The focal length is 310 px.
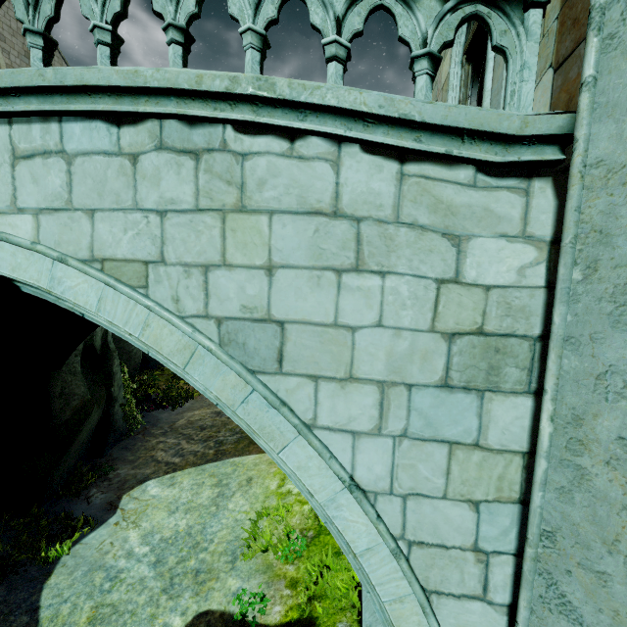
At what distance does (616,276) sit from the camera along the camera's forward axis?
167 centimetres

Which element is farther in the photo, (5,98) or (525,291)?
(5,98)

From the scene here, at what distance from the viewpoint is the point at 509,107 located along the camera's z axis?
230 centimetres

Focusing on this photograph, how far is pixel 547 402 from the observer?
1910 mm

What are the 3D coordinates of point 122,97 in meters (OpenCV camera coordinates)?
(-1.46, -1.66, 2.41)

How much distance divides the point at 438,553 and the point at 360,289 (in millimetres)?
2178

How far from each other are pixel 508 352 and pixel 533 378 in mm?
257

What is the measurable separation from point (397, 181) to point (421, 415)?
5.75ft

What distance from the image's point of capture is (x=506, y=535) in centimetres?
240

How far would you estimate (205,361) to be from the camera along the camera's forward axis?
2605 millimetres

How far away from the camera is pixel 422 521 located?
8.14 feet

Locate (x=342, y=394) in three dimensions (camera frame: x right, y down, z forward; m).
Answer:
(0.23, 0.64, 2.48)

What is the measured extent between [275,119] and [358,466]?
8.91 ft

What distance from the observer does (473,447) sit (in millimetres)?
2371

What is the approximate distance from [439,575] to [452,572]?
103 millimetres

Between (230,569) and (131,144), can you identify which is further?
(230,569)

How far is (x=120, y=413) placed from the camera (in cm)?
970

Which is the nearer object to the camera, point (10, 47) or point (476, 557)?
point (476, 557)

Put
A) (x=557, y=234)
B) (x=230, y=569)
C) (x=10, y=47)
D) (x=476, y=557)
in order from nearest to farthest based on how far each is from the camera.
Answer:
(x=557, y=234)
(x=476, y=557)
(x=230, y=569)
(x=10, y=47)

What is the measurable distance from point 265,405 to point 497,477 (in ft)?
6.07

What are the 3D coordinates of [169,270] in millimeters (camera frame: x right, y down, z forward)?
(-1188, -353, 2596)

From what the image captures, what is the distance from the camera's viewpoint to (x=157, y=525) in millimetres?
6676

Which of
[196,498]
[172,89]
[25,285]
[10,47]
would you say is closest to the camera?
[172,89]
